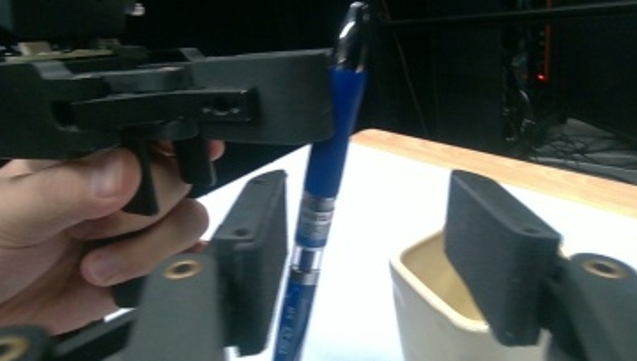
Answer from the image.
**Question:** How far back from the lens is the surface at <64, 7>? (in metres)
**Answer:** Roughly 0.140 m.

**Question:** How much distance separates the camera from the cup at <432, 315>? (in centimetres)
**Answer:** Roughly 18.8 cm.

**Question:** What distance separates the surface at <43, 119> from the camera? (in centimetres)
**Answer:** Roughly 11.0 cm.

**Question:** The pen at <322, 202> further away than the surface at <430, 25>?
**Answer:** No.

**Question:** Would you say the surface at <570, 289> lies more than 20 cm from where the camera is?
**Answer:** No.

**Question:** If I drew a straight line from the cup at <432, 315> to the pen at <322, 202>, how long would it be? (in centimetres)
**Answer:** Roughly 10.2 cm.

